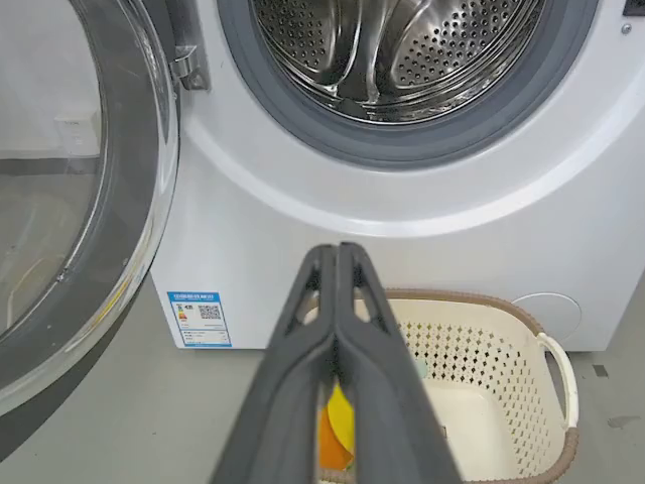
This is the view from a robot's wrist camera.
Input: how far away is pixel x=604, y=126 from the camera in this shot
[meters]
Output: Depth: 0.473 m.
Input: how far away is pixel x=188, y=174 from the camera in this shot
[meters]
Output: Depth: 0.531 m.
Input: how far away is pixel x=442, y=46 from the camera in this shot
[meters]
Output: Depth: 0.772 m.
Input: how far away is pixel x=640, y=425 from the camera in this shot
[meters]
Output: Depth: 0.608 m.
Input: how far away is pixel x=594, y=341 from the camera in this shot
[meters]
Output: Depth: 0.652 m.
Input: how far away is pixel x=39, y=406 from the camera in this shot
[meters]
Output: Depth: 0.373 m.
